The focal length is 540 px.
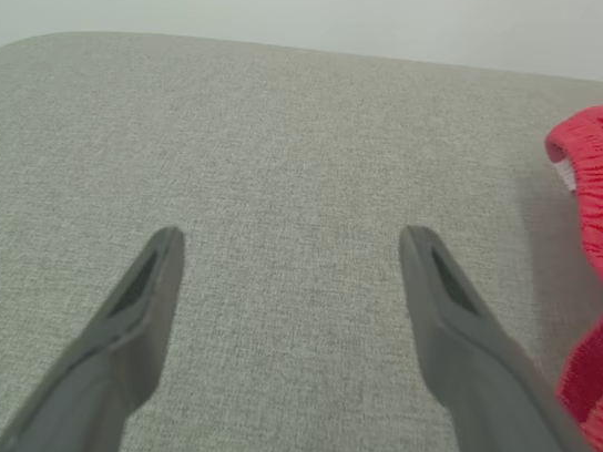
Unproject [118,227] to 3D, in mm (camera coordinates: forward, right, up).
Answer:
(241, -83, -1)

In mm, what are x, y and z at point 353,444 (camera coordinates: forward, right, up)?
(174, 17, -71)

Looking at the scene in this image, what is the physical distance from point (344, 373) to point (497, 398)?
0.12m

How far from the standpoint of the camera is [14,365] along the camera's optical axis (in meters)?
0.19

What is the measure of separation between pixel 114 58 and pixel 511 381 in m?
0.40

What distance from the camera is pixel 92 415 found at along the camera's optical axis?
0.07 m

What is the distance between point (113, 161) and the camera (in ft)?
0.93

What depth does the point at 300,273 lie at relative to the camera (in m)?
0.23

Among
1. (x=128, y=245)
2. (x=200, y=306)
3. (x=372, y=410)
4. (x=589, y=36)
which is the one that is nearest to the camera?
(x=372, y=410)

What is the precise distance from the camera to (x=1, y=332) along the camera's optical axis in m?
0.20

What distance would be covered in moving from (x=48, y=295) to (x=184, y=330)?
59 mm

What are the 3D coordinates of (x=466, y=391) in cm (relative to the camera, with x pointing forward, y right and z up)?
(7.8, 2.4, -2.4)

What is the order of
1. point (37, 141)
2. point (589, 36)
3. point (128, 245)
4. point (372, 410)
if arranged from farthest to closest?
point (589, 36)
point (37, 141)
point (128, 245)
point (372, 410)

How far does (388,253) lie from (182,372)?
0.10 m

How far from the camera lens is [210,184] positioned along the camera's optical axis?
0.876 feet

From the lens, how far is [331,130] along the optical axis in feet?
1.03

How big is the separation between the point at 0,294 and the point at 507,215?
0.23m

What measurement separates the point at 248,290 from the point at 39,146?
0.531 feet

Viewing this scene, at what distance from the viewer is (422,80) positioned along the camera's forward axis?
38.9 centimetres

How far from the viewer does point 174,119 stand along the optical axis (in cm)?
32.0

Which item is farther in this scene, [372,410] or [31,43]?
[31,43]

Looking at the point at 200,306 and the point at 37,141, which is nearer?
the point at 200,306
